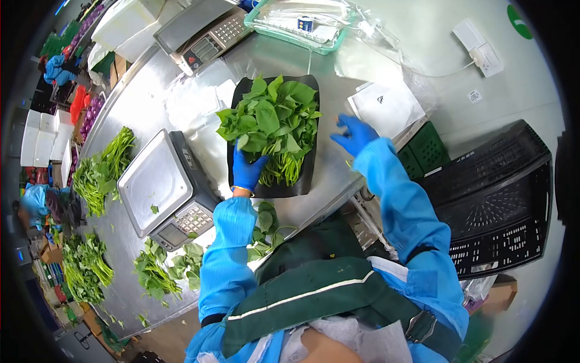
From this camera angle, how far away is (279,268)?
35.8 centimetres

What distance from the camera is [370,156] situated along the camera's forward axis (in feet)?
1.033

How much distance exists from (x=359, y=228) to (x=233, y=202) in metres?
1.153

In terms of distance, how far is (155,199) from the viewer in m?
0.479

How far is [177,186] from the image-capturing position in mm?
467

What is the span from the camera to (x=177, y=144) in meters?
0.491

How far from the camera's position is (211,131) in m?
0.566

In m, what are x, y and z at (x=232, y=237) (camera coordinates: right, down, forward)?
(-0.113, 0.120, 0.360)

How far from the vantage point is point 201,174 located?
52.6 centimetres

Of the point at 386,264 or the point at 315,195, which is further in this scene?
the point at 315,195

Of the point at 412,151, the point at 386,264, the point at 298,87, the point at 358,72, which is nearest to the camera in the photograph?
the point at 386,264

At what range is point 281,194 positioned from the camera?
55.8cm

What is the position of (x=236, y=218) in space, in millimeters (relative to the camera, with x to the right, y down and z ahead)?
(-107, 83, 375)

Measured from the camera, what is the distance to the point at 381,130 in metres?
0.535

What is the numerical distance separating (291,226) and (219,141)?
13.96 inches

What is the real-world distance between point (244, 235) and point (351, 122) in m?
0.332

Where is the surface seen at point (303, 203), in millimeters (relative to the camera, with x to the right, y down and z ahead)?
(47, 74, 563)

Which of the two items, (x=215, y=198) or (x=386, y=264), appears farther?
(x=215, y=198)

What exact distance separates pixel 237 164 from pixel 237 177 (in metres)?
0.033

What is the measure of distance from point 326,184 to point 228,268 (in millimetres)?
367

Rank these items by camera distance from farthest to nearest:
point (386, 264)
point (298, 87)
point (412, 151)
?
point (412, 151)
point (298, 87)
point (386, 264)

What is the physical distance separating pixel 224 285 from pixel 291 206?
32.5 cm
